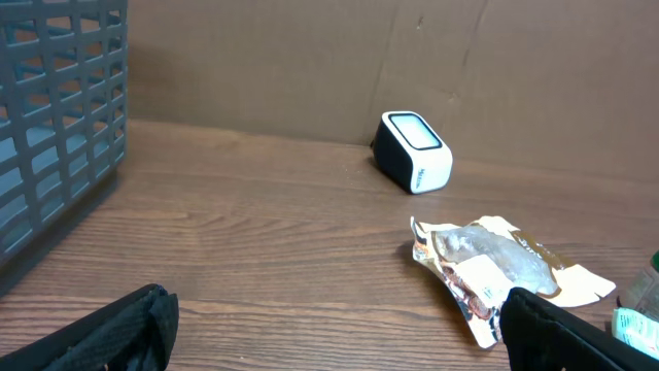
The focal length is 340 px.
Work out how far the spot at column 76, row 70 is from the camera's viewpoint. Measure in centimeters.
Close to 27.6 cm.
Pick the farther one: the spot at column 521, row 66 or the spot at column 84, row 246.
My answer is the spot at column 521, row 66.
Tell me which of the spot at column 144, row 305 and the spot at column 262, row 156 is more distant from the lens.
The spot at column 262, row 156 is further.
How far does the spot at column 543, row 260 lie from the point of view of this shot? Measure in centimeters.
Maybe 38.8 cm.
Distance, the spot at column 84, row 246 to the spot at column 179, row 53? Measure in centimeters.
Around 35.1 cm.
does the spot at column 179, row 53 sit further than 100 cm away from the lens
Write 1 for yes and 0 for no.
0
